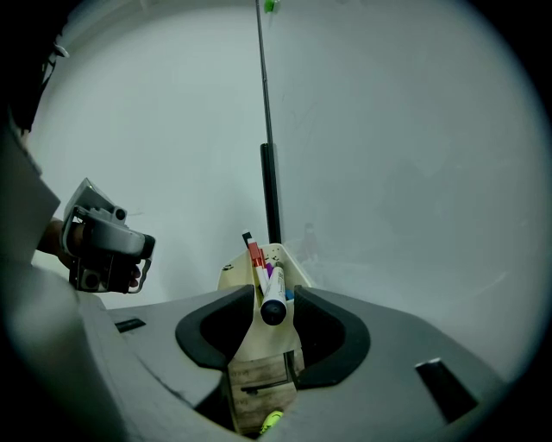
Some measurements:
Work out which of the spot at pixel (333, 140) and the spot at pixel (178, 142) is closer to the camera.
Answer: spot at pixel (333, 140)
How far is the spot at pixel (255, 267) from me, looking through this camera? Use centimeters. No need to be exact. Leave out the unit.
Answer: 17
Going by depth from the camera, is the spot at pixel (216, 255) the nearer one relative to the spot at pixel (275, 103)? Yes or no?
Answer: no
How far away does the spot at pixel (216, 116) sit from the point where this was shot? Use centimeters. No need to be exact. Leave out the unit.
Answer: 49
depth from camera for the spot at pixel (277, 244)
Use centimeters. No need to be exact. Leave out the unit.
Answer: 21
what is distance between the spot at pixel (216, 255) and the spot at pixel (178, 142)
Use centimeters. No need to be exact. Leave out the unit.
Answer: 58
